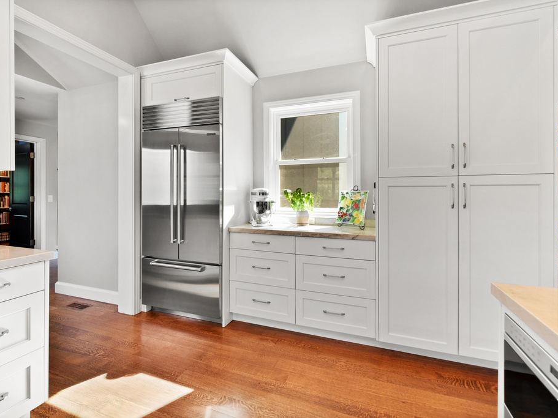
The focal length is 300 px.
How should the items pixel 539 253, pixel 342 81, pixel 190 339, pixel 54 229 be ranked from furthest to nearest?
pixel 54 229, pixel 342 81, pixel 190 339, pixel 539 253

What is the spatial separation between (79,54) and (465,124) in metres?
3.01

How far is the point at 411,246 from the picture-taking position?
6.86 feet

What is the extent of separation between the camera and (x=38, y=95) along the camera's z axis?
13.0 feet

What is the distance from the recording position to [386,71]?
2.12 metres

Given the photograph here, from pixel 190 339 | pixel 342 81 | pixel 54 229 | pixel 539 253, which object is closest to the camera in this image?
pixel 539 253

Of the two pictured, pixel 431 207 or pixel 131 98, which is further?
pixel 131 98

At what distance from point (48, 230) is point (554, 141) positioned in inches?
273

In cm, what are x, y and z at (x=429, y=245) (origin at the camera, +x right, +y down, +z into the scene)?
(102, 25, 206)

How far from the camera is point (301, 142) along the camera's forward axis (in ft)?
10.2

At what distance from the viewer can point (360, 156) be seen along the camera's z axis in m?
2.79

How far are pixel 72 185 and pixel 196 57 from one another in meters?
2.11

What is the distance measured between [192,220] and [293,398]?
162 centimetres

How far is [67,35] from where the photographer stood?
7.25 feet

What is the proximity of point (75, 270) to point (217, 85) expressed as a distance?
2674 mm

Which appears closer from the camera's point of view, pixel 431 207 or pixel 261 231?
pixel 431 207

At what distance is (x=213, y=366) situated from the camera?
2003 millimetres

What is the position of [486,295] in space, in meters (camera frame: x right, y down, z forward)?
(1.33, 0.56, 1.94)

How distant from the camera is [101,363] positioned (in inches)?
79.2

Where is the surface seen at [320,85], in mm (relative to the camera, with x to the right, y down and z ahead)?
(396, -1206, 2907)

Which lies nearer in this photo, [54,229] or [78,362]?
[78,362]

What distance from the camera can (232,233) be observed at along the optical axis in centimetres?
264

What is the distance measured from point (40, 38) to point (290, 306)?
281 centimetres
